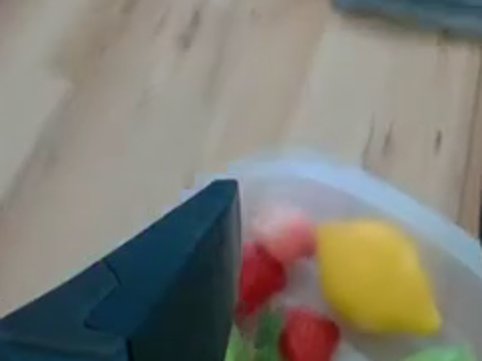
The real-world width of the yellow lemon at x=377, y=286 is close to 0.044 m.
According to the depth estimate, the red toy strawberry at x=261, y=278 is 0.278 m from the camera.
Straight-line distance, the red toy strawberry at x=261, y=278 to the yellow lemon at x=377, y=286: 0.050 m.
